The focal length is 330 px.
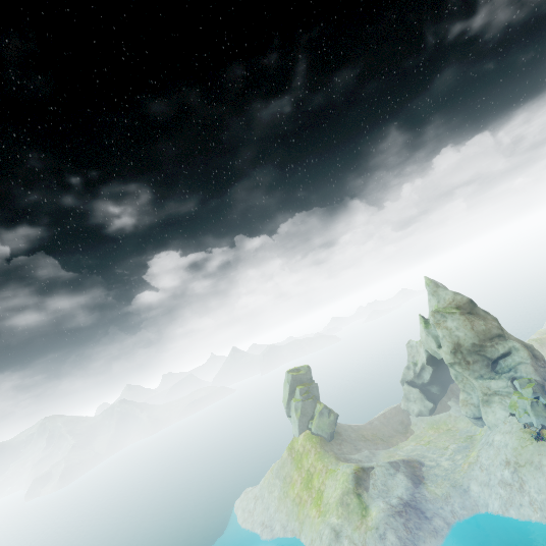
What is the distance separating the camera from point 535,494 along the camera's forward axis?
145 ft

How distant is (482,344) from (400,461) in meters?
26.9

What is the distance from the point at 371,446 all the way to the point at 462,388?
24.1 m

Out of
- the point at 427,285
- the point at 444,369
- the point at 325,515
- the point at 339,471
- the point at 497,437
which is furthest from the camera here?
the point at 444,369

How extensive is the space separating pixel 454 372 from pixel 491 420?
1066cm

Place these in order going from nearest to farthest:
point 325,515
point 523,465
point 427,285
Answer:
point 523,465, point 325,515, point 427,285

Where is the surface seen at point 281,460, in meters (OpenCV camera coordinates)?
(2.12, 43.73, 75.63)

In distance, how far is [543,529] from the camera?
1644 inches

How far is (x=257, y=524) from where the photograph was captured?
70.4m

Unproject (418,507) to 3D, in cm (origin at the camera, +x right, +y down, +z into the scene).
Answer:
(2284, 3696, 5094)

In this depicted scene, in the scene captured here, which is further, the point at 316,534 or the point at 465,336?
the point at 465,336

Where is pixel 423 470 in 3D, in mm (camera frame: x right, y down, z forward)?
(27195, 35722, 58565)

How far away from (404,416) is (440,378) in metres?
12.7

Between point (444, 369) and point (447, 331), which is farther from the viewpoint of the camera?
point (444, 369)

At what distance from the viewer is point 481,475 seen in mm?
50878

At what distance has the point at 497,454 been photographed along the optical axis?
2004 inches

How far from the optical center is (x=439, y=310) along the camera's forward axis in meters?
66.1

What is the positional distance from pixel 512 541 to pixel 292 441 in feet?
143

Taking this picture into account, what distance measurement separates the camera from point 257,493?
7724cm

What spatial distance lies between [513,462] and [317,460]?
35.2 meters

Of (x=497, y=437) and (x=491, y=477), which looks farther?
(x=497, y=437)

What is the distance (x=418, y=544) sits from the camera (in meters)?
46.3

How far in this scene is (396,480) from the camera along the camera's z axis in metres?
56.2
